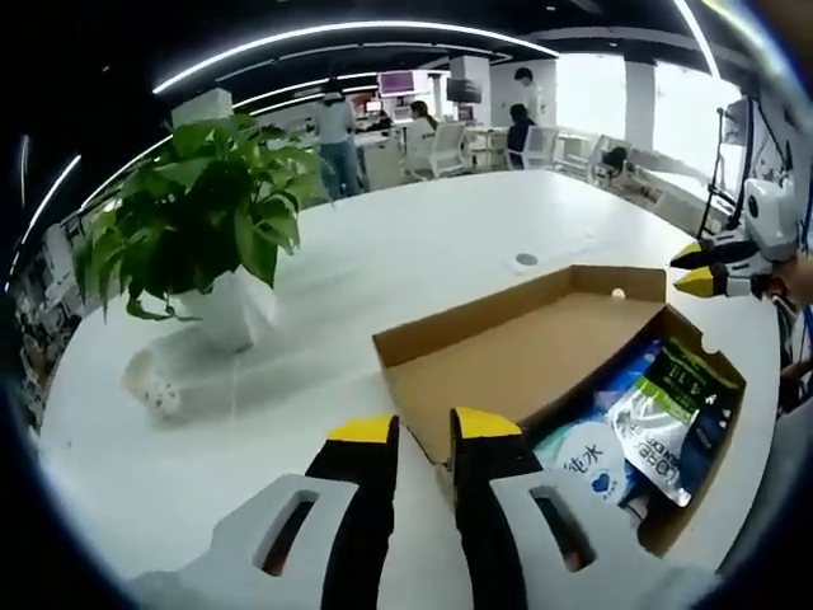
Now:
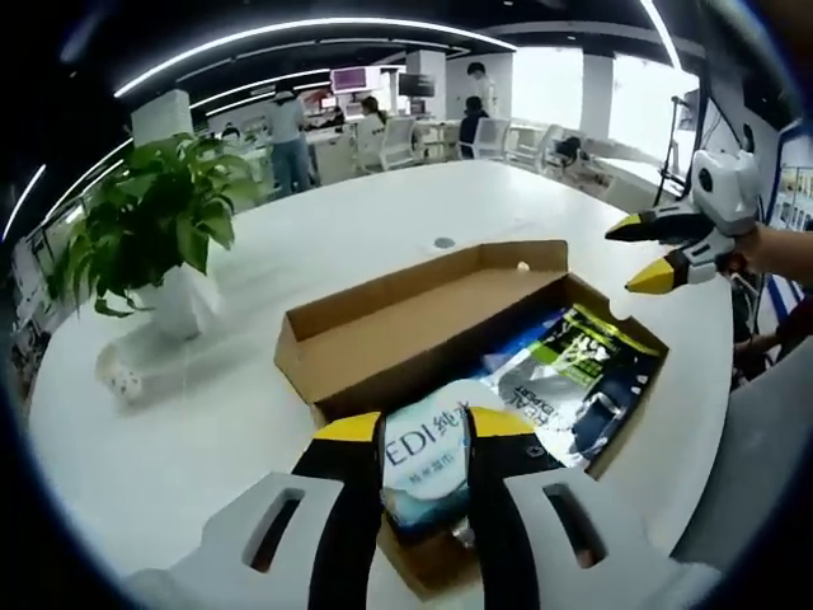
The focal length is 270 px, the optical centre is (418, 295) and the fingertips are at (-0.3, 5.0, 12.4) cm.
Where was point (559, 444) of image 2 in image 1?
[667, 480]
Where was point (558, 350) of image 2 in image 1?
[661, 385]
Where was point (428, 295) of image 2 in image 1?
[522, 320]
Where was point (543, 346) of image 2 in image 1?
[648, 381]
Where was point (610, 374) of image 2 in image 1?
[703, 409]
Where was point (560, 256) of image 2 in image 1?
[659, 286]
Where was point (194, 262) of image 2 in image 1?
[256, 269]
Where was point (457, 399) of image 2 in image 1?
[584, 444]
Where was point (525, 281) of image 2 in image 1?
[622, 310]
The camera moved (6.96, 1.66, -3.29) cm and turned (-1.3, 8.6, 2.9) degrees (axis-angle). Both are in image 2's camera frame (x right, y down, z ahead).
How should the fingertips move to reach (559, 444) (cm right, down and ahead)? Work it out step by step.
Same point in image 1: (667, 480)
Lens distortion: too large to triangulate
Estimated depth ≈ 15.2 cm
Right of the camera ≈ 10.1 cm
Down from the camera ≈ 10.6 cm
From the fingertips = (right, down, depth) - fingertips = (10.1, 10.6, 15.2) - (-0.3, 5.0, 12.4) = (10.4, 5.6, 2.8) cm
If I closed now, would that point be between the fingertips? no
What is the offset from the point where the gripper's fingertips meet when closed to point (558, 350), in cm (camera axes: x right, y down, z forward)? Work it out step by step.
Same point in image 1: (661, 385)
Lens distortion: too large to triangulate
Estimated depth ≈ 22.8 cm
Right of the camera ≈ 13.3 cm
Down from the camera ≈ 5.2 cm
From the fingertips = (right, down, depth) - fingertips = (13.3, 5.2, 22.8) - (-0.3, 5.0, 12.4) = (13.6, 0.2, 10.4) cm
If I closed now, would that point be between the fingertips? no
